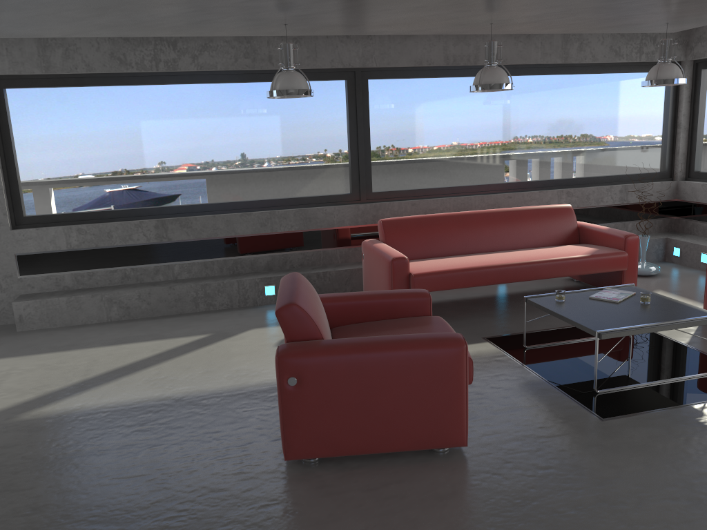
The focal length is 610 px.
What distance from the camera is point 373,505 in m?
2.98

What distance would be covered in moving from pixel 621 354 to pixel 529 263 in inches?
50.5

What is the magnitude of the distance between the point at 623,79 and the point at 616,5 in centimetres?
323

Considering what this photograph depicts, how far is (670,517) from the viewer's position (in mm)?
2785

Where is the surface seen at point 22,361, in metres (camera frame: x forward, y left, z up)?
(5.18, 2.80, -0.82)

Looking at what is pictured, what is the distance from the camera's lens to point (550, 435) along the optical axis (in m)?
3.57

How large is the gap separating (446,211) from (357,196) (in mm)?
1078

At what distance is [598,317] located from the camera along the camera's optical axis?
4312mm

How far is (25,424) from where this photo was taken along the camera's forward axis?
4.01 meters

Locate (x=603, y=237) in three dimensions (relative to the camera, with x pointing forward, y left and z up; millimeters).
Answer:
(6337, -2590, 282)

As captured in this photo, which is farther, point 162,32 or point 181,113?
point 181,113

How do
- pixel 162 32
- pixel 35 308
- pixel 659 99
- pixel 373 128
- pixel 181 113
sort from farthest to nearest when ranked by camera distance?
pixel 659 99
pixel 373 128
pixel 181 113
pixel 35 308
pixel 162 32

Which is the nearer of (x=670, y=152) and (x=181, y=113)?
(x=181, y=113)

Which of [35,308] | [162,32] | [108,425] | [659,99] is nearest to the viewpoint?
[108,425]

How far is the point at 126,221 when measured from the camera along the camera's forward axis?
6.44 m

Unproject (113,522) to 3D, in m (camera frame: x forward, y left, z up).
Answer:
(2.94, 1.15, -1.24)

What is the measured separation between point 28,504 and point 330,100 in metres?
4.98

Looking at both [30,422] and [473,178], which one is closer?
[30,422]

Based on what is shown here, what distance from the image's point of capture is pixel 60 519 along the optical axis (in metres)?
2.98

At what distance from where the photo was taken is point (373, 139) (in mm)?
7011

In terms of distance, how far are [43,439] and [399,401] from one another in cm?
225

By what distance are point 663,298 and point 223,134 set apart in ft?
14.9

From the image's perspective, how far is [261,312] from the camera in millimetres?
6320
